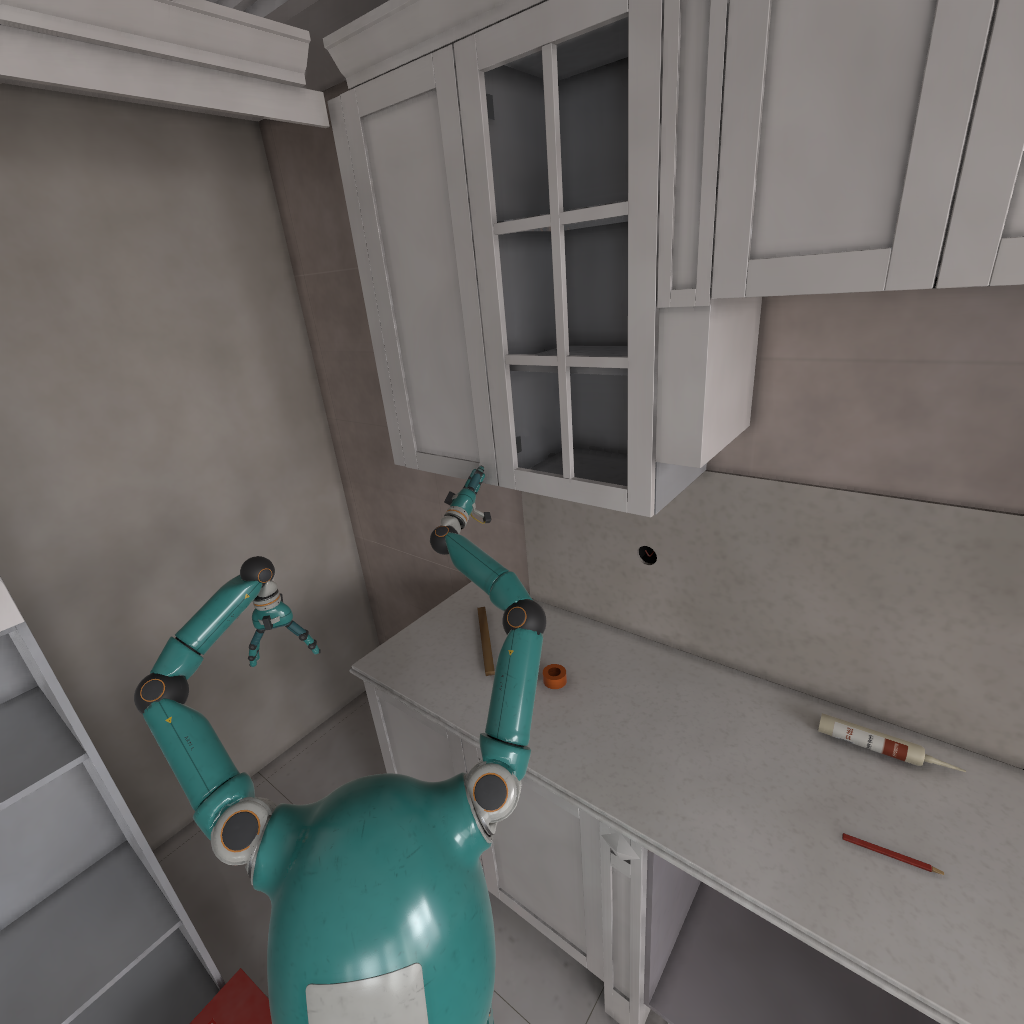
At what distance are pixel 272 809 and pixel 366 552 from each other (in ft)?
5.73

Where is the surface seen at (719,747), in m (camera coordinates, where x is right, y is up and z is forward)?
(0.523, -0.594, 1.347)

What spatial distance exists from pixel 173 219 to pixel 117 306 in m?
0.36

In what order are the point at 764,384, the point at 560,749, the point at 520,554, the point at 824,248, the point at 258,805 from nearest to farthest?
the point at 824,248
the point at 258,805
the point at 764,384
the point at 560,749
the point at 520,554

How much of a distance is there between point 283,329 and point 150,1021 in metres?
2.33

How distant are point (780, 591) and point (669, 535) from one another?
1.061 feet

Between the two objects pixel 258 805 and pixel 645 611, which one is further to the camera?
pixel 645 611

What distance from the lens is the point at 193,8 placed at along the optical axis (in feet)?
3.29

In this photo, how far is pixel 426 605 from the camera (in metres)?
2.53

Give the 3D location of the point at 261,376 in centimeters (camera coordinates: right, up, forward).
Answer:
(-102.3, 55.3, 218.1)

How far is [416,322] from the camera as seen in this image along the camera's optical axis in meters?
1.42

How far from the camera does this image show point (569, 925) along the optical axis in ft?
5.13

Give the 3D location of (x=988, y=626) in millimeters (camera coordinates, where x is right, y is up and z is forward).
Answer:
(1034, -249, 1159)

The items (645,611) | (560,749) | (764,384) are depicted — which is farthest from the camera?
(645,611)

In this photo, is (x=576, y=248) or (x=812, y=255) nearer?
(x=812, y=255)

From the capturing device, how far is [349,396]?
89.98 inches

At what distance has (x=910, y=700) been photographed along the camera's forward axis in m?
1.32

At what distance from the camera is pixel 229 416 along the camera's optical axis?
6.927 feet

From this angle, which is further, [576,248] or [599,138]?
[576,248]

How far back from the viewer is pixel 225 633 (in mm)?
2265

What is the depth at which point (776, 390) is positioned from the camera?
49.34 inches

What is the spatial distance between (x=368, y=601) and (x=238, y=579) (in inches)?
66.76

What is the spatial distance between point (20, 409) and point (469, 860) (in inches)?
71.88
